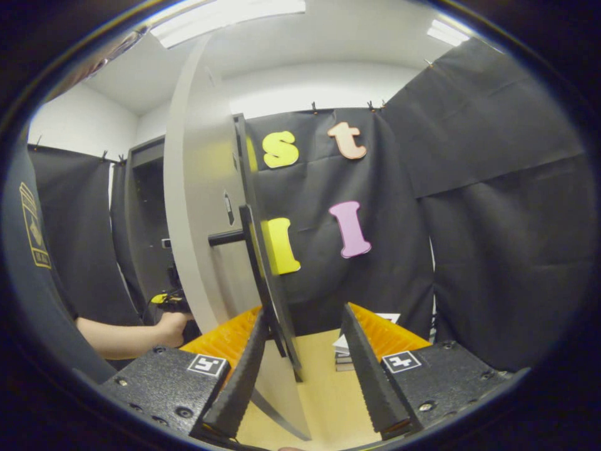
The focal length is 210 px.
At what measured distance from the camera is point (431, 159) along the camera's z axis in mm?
955

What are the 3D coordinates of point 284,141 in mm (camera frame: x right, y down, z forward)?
(-105, -632, 1227)

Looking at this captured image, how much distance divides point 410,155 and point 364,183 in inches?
16.42

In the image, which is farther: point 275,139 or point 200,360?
point 275,139

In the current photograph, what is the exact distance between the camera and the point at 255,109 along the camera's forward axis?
1.292 m

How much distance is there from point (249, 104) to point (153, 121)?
0.822 m

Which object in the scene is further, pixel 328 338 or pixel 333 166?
pixel 333 166

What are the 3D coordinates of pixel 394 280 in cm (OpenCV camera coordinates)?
(52.2, 34.1, 99.2)

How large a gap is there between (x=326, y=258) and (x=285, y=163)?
0.685 m

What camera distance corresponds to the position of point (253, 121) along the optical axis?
1259 millimetres

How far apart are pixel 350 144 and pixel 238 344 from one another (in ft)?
4.549

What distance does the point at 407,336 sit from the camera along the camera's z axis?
87mm

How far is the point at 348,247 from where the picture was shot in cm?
103.9

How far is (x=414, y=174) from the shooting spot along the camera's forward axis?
111.2 cm

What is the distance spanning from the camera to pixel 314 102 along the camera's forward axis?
1314 mm

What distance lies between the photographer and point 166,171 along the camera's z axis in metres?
0.142
